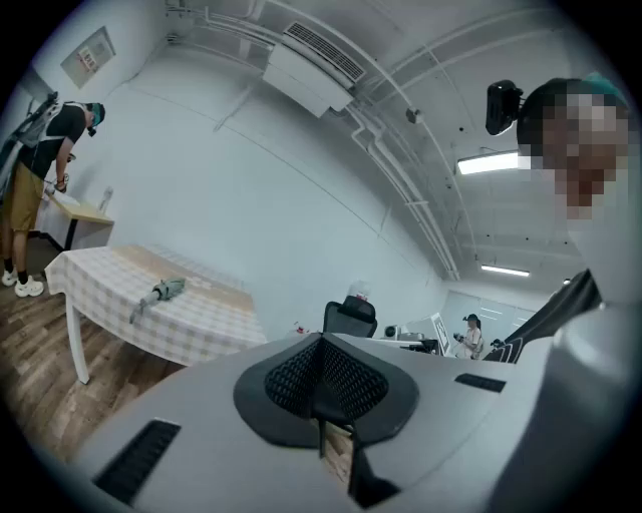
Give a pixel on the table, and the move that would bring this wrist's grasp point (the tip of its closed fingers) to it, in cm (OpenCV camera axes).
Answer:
(192, 322), offset (-49.2, 19.3, 33.6)

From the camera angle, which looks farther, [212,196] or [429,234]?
[429,234]

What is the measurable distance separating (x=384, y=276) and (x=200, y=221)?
262.9cm

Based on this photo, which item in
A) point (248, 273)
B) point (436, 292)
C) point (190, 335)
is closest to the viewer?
point (190, 335)

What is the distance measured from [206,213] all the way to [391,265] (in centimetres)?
271.6

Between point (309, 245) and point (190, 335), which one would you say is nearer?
point (190, 335)

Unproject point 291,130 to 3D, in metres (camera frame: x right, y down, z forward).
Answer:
(-0.345, -1.533, 1.501)

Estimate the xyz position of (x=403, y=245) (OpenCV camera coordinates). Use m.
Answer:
(1.563, -0.209, 2.613)

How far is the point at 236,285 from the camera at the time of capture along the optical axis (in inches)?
47.16

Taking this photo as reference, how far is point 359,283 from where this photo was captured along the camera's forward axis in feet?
6.645

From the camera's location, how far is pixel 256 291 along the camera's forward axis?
1513 mm

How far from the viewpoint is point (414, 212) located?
7.140 feet

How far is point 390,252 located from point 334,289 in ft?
4.008

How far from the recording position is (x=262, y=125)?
134.2 centimetres

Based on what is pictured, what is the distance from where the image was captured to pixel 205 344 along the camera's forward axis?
17.58 inches

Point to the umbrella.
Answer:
[157,292]

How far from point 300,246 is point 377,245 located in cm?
126.6

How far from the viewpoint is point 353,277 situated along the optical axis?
211.4cm

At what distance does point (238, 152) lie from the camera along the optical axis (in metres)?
1.283
